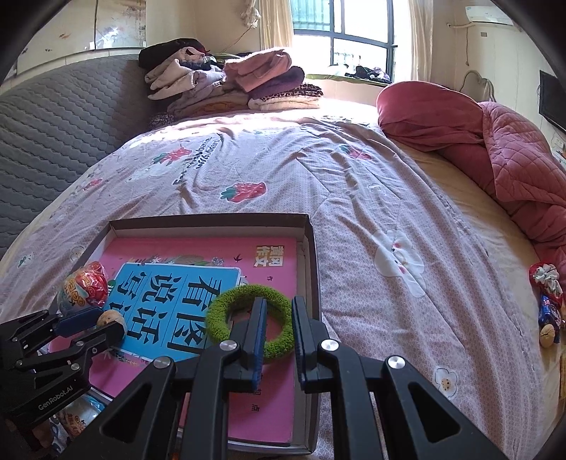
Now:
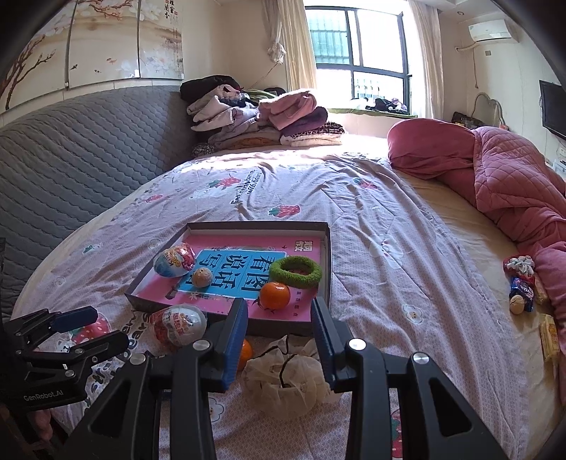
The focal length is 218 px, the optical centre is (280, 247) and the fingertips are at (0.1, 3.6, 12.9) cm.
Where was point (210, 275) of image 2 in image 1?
[123, 318]
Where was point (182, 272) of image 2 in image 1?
[90, 311]
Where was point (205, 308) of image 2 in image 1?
[119, 379]
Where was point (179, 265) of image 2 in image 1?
[83, 303]
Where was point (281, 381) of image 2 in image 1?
out of view
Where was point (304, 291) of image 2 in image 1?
[266, 367]
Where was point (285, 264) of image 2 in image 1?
[235, 303]
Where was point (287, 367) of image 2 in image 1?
out of view
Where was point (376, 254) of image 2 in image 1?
[388, 272]
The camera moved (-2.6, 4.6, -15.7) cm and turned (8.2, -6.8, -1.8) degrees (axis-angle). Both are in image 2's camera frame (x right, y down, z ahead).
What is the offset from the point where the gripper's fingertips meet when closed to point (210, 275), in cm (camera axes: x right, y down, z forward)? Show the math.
In image 1: (123, 318)
Lens distortion: too large to triangulate
Estimated depth ≈ 31.4 cm
Right of the camera ≈ -10.6 cm
Down from the camera ≈ 4.1 cm
Offset = (right, down, depth) - fingertips = (-10.6, 4.1, 31.4) - (0.1, 3.6, 12.9) = (-10.7, 0.5, 18.5) cm
Would the fingertips close on that exact spot? no
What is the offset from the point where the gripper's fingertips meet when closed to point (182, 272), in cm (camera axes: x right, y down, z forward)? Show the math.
In image 1: (90, 311)
Lens distortion: too large to triangulate
Estimated depth ≈ 32.9 cm
Right of the camera ≈ -16.0 cm
Down from the camera ≈ 4.0 cm
Offset = (right, down, depth) - fingertips = (-16.0, 4.0, 32.9) - (0.1, 3.6, 12.9) = (-16.1, 0.4, 20.0) cm
Would the fingertips close on that exact spot? no
